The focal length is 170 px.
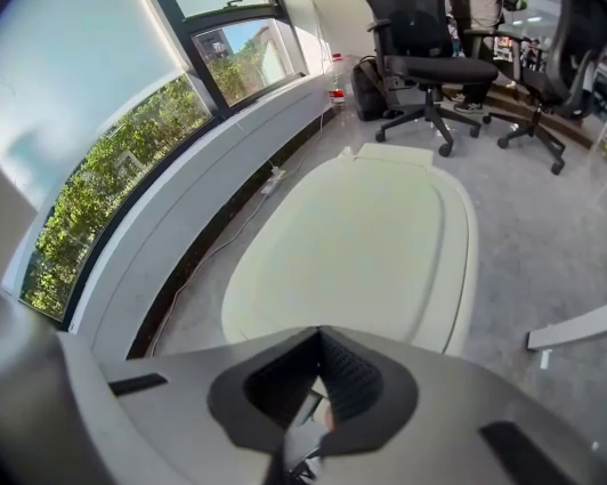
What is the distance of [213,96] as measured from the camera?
2.481 feet

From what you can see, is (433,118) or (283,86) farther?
(283,86)

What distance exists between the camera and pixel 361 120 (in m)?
1.07

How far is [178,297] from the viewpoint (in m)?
0.77

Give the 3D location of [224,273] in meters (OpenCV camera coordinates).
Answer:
(-0.355, 0.137, 0.740)

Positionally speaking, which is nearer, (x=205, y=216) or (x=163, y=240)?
(x=163, y=240)

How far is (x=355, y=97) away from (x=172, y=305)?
1.68 metres

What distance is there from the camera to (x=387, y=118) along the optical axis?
3.167ft

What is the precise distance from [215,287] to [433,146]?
1.29 metres

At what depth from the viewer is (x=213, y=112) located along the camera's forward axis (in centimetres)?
85.1

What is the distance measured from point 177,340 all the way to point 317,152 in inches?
49.71

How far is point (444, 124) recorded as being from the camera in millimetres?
596

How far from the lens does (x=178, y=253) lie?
74.8 centimetres

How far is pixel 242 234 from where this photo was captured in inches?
32.53

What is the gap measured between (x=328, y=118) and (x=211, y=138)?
951 millimetres

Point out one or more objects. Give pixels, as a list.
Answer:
- long window (126, 162)
- room stand black office chairs (428, 48)

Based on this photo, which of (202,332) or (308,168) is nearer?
(202,332)

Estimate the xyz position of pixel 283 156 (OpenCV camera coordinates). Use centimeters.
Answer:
(-13.6, -54.9, 103.9)
